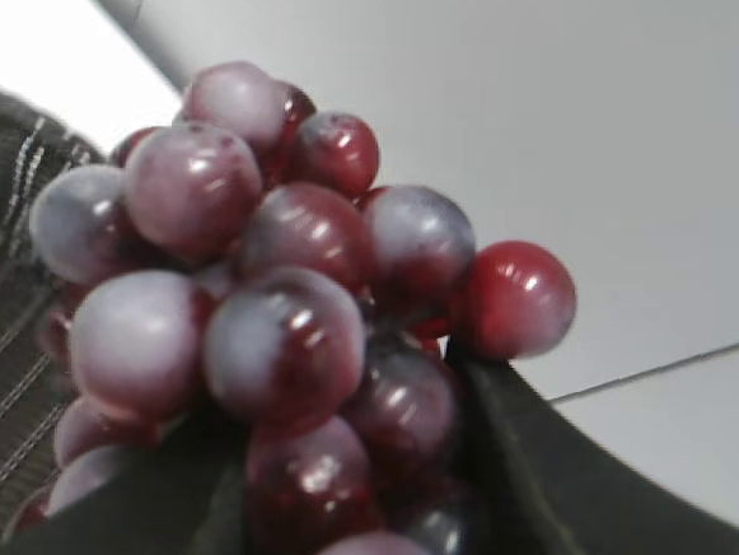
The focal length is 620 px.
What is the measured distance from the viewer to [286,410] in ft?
0.257

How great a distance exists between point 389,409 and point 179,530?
34 mm

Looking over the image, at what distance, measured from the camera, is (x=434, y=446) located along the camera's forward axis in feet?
0.298

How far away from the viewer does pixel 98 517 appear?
6.6 cm

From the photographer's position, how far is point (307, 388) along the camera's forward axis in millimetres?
77

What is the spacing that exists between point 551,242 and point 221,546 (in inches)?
15.70

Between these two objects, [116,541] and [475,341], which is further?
[475,341]

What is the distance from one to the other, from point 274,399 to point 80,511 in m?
0.023

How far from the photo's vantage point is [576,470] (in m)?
0.074

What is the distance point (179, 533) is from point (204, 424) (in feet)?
0.079

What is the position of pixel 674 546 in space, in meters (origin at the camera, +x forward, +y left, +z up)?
(0.058, -0.028, -0.024)

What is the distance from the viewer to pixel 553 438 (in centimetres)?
8.1

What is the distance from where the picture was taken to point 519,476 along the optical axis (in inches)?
2.86

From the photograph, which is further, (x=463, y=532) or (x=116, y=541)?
(x=463, y=532)

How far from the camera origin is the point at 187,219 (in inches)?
3.56

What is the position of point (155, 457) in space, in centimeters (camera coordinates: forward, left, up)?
(7.8, 2.6, -2.2)
